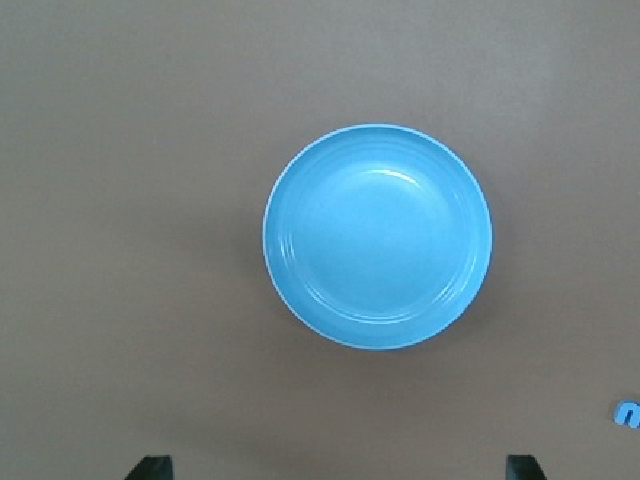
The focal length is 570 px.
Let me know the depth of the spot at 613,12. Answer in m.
0.449 metres
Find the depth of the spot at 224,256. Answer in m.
0.531 metres
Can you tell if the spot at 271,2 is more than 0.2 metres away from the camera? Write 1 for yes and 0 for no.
1
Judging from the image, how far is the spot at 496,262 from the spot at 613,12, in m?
0.231 metres
